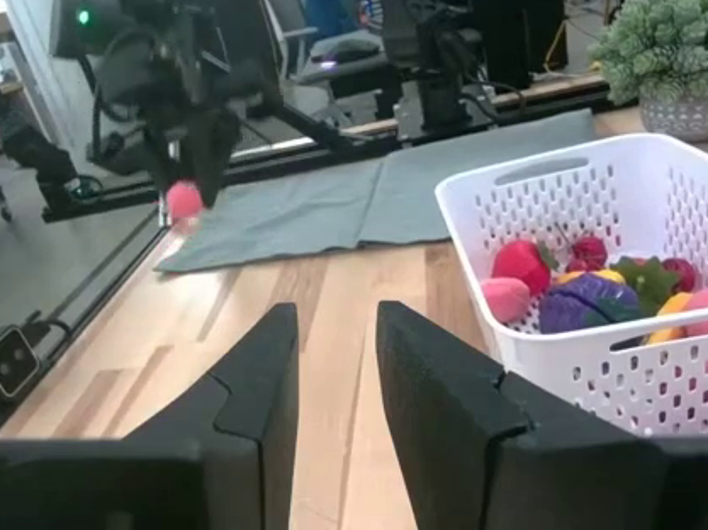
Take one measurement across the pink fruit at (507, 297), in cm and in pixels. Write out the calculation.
True span: about 2.7 cm
Opposite edges: (501, 278), (515, 320)
Span in the image = sqrt((515 - 501)^2 + (320 - 278)^2) = 44 px
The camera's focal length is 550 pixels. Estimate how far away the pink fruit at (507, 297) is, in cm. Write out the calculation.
Distance from the camera = focal length * true span / span in the image = 550 * 2.7 / 44 = 33.8 cm
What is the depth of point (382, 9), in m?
0.660
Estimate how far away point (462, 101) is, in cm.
70.6
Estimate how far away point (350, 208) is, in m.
0.596
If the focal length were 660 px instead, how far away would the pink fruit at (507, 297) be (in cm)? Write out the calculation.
Distance from the camera = focal length * true span / span in the image = 660 * 2.7 / 44 = 40.5 cm
